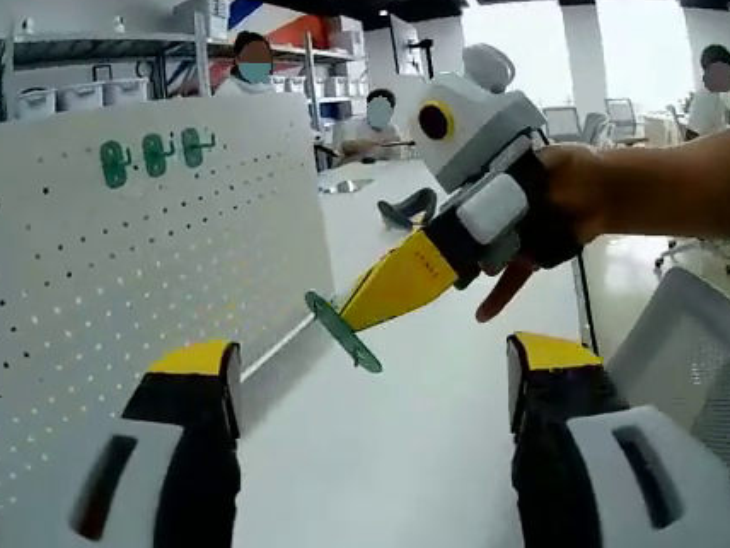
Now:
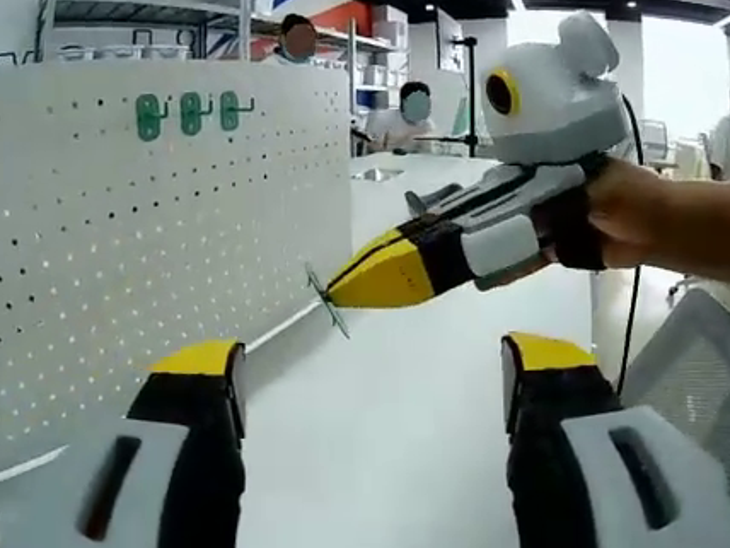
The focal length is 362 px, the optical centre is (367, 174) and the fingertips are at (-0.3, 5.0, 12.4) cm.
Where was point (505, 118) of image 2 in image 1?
[441, 142]
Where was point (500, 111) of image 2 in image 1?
[435, 138]
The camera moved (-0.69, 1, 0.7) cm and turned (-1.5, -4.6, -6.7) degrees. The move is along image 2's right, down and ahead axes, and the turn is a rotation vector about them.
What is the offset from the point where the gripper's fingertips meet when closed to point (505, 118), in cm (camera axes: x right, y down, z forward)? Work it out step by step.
Match in image 1: (441, 142)
Lens distortion: too large to triangulate
Estimated depth ≈ 18.3 cm
Right of the camera ≈ 7.4 cm
Down from the camera ≈ -3.0 cm
From the fingertips = (right, down, depth) - fingertips = (7.4, -3.0, 18.3) - (-0.3, 5.0, 12.4) = (7.7, -8.0, 5.9) cm
Between the fingers? no
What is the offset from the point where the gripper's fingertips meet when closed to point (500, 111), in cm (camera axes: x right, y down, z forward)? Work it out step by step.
Match in image 1: (435, 138)
Lens distortion: too large to triangulate
Estimated depth ≈ 18.5 cm
Right of the camera ≈ 7.2 cm
Down from the camera ≈ -3.4 cm
From the fingertips = (right, down, depth) - fingertips = (7.2, -3.4, 18.5) - (-0.3, 5.0, 12.4) = (7.5, -8.4, 6.1) cm
Between the fingers? no
